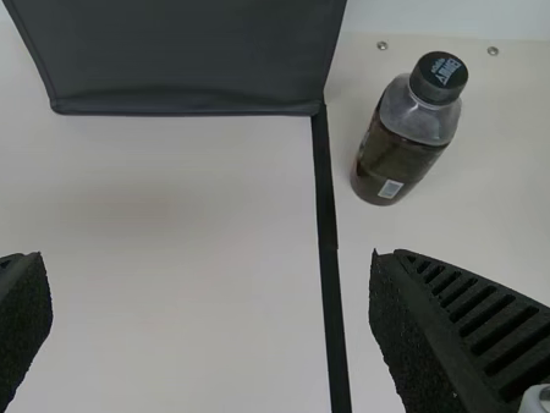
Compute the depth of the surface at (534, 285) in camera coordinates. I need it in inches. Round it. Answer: The surface at (534, 285) sits about 19 in away.
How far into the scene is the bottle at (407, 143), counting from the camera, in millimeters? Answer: Approximately 402 mm.
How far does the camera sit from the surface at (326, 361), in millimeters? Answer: 421 mm from the camera.
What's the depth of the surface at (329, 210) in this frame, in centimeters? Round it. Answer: The depth is 49 cm.
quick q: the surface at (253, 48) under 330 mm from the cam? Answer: No.
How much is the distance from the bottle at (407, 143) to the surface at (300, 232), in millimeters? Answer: It comes to 137 mm.
